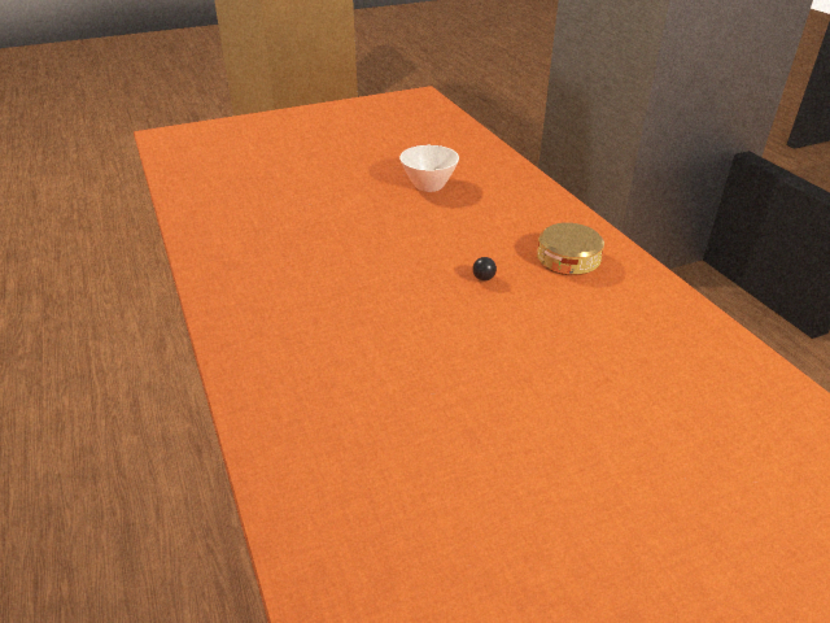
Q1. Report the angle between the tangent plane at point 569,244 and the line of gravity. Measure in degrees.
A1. 90 degrees.

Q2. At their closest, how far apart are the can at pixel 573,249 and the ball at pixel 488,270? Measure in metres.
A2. 0.07 metres.

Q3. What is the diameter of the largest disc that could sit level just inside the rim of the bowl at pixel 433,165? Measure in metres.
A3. 0.09 metres.

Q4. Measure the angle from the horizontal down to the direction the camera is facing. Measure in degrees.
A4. 38 degrees.

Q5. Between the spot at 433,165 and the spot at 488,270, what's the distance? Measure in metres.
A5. 0.32 metres.

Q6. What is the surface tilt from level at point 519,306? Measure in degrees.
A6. 0 degrees.

